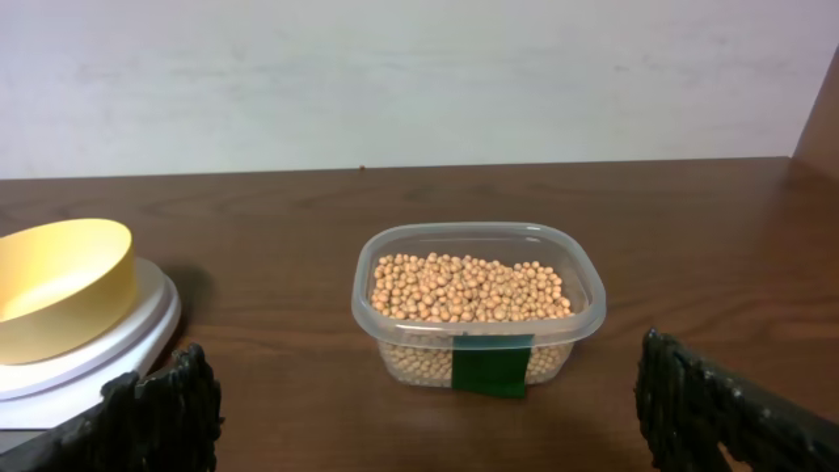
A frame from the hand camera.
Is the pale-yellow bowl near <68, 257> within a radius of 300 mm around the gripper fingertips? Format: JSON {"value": false}
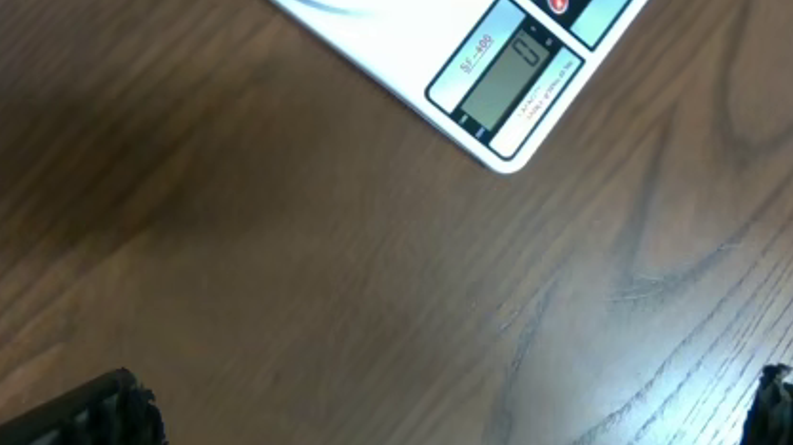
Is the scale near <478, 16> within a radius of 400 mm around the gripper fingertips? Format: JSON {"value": true}
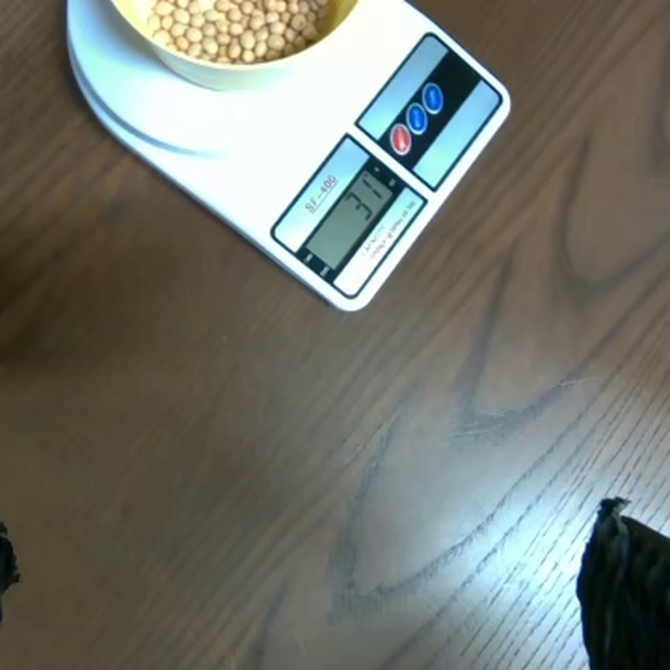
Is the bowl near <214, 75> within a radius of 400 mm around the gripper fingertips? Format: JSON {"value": true}
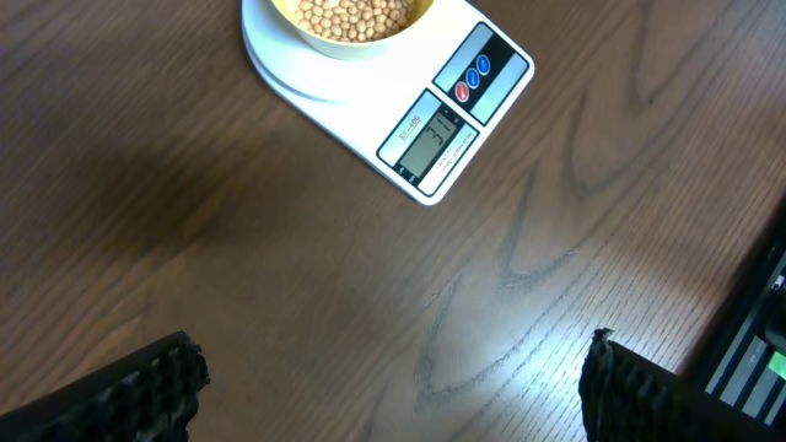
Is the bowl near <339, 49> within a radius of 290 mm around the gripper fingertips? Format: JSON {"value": true}
